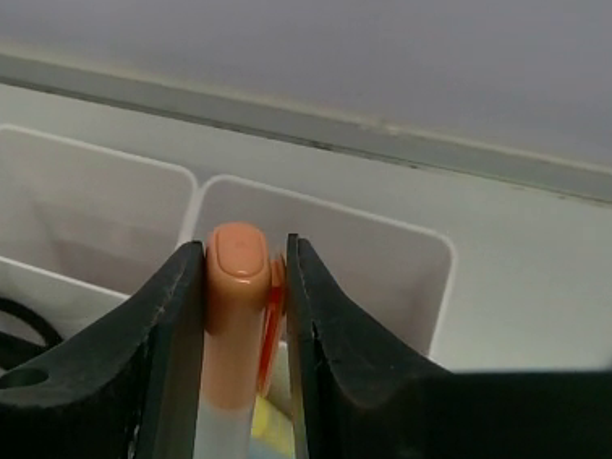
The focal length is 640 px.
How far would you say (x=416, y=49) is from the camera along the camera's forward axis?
1.185ft

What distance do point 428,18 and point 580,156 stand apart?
13.6cm

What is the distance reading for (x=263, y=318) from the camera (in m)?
0.147

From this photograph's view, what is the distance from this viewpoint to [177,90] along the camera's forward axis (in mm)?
447

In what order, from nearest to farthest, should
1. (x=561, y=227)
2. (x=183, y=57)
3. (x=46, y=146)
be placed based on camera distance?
(x=46, y=146) → (x=561, y=227) → (x=183, y=57)

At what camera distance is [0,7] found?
1.385ft

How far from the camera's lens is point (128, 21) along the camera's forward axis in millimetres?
402

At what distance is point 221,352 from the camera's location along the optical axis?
151 millimetres

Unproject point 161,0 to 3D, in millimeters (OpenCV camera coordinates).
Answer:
(-89, -140, 379)

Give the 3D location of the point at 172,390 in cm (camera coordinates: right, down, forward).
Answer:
(-2.1, 2.4, 9.9)

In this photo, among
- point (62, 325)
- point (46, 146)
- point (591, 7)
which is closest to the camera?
point (46, 146)

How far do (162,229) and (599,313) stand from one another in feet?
0.776

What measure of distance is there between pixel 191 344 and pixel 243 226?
3.2 centimetres

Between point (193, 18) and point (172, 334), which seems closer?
point (172, 334)

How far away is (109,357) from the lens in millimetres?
82

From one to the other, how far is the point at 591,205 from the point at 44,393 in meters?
0.383

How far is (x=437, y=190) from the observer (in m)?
0.399

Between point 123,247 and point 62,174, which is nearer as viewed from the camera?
point 62,174

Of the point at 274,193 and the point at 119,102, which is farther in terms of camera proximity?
the point at 119,102

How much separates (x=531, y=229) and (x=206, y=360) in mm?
279

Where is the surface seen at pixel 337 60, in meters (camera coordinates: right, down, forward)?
(0.019, -0.103, 0.385)

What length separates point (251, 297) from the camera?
0.455 feet

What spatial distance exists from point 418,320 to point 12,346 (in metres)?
0.168
